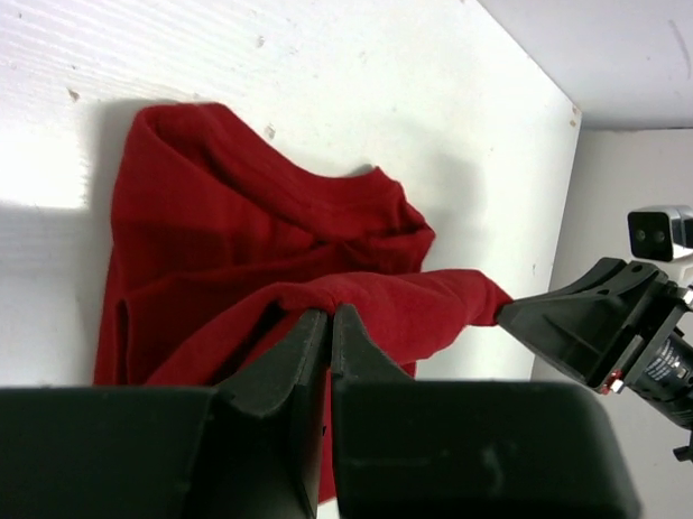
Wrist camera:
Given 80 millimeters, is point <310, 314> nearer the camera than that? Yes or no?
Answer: no
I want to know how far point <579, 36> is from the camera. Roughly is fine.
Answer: 45 centimeters
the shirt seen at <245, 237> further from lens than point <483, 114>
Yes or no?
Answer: no
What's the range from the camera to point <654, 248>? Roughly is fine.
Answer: 35 centimeters
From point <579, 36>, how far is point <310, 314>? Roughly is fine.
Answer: 48 centimeters
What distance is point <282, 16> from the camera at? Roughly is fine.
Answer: 24 centimeters
